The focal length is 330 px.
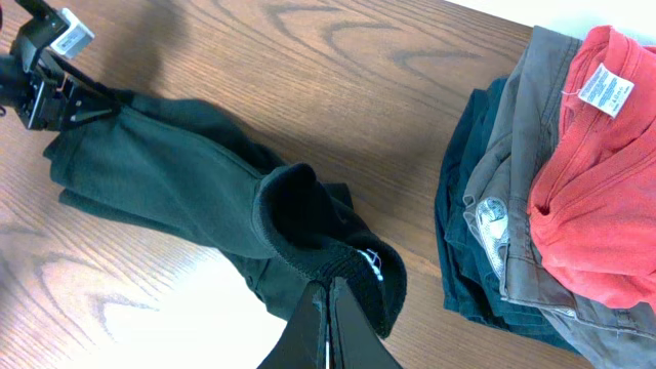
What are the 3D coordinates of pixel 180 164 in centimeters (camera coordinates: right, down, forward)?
(-17.9, -2.3, 41.3)

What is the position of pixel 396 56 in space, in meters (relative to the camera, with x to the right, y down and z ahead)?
(0.096, -0.169, 0.447)

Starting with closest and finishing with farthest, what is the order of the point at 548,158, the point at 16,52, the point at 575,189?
the point at 575,189, the point at 548,158, the point at 16,52

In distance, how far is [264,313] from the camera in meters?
0.40

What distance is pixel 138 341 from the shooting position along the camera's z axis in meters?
0.41

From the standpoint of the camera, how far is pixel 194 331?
40.9cm

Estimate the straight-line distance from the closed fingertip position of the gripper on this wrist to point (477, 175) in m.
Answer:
0.27

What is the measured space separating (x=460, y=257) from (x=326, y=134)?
21.9 centimetres

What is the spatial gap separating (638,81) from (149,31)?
0.60 m

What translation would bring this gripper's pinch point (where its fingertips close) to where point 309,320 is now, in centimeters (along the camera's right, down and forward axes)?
(-0.3, -0.6, -2.6)

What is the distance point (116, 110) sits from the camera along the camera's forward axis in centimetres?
45.2

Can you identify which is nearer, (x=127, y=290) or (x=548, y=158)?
(x=548, y=158)

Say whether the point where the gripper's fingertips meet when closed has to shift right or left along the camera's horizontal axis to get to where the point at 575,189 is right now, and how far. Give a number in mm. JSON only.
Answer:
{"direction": "right", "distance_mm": 202}

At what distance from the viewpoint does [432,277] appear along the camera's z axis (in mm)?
385

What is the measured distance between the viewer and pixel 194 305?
0.41m

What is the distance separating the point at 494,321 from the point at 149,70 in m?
0.56

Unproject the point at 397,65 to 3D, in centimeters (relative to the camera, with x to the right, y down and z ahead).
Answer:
(9.7, -15.7, 44.5)

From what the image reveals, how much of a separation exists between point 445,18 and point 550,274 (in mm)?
345

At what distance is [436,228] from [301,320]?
0.35 metres

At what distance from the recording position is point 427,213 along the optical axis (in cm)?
40.0

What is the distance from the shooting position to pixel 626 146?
26.3 cm

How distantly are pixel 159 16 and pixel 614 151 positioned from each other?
0.60 meters

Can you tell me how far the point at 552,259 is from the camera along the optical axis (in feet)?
0.89

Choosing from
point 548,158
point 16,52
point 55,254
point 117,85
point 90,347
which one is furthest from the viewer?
point 117,85

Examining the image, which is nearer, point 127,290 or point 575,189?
point 575,189

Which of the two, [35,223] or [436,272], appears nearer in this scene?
[436,272]

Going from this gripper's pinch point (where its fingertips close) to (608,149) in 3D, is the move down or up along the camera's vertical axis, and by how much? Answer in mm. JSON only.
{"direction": "up", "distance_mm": 62}
